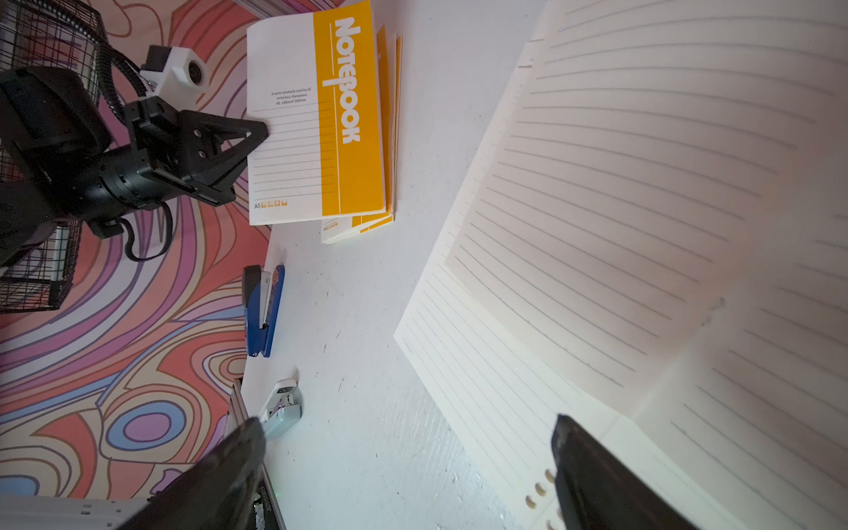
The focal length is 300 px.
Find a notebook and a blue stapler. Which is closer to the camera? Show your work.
Notebook: pixel (316, 164), depth ≈ 30.3 cm
Blue stapler: pixel (260, 284), depth ≈ 50.3 cm
Comparison: 30.3 < 50.3
Closer: notebook
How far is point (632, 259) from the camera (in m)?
0.140
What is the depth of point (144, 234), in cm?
54.1
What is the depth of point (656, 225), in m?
0.135
